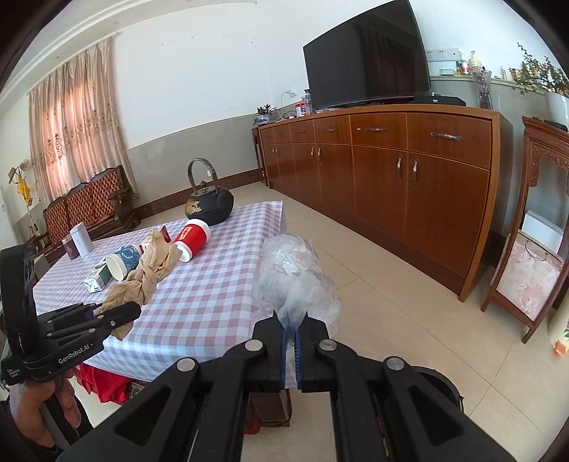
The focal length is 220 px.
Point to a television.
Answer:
(363, 60)

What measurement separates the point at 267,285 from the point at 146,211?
10.176 ft

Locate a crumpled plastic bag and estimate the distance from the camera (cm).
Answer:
(293, 277), 11.6 cm

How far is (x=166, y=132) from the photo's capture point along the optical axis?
2.23 meters

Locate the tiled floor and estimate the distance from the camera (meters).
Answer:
(420, 320), 0.697 meters

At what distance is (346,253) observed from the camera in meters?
1.17

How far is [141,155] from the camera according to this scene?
86.27 inches

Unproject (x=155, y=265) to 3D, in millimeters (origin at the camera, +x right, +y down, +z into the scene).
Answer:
(-158, 25, 228)

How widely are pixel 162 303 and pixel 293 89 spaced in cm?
255.4

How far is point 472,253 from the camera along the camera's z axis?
62.1 centimetres

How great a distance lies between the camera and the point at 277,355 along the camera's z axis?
8.0 cm

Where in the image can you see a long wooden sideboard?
[388,167]

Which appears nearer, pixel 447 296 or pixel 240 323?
pixel 240 323

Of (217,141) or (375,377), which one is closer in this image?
(375,377)

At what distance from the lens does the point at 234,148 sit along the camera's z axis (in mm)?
2672

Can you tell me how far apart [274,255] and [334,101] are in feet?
5.61

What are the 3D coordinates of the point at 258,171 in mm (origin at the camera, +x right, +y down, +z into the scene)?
(-400, -1032, 2939)

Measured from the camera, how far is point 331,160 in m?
1.30

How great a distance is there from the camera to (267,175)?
98.66 inches

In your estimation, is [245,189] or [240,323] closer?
[240,323]

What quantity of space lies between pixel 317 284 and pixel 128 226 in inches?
102.72
